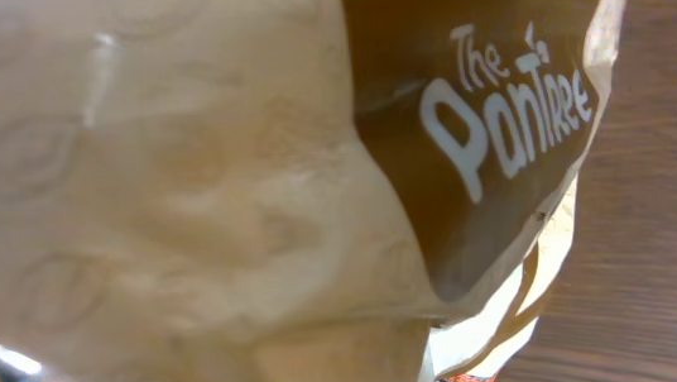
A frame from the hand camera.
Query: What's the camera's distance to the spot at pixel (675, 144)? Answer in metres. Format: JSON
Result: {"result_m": 0.110}
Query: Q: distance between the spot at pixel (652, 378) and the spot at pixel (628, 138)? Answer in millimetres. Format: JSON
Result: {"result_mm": 76}
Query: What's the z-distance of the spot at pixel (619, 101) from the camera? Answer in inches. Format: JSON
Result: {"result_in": 4.6}
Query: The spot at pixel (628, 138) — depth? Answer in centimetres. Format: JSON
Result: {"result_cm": 11.7}
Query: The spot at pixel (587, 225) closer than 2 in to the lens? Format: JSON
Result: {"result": false}
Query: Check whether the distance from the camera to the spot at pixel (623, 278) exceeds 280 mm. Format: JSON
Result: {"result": false}
